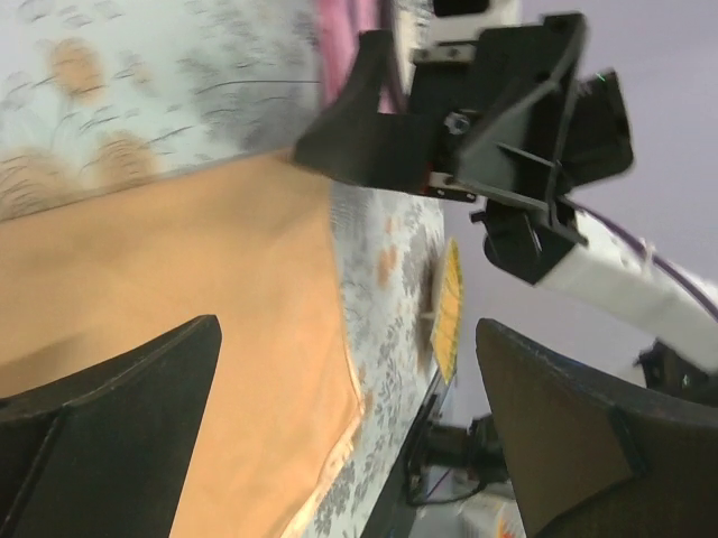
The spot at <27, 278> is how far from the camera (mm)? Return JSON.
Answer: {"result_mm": 138}
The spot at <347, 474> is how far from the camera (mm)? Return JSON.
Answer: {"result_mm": 390}
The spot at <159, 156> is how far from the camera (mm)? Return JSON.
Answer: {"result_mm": 187}
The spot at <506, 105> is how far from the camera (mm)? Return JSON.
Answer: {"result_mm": 208}
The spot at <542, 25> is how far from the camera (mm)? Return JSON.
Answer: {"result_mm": 230}
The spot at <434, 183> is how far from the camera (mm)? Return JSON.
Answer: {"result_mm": 281}
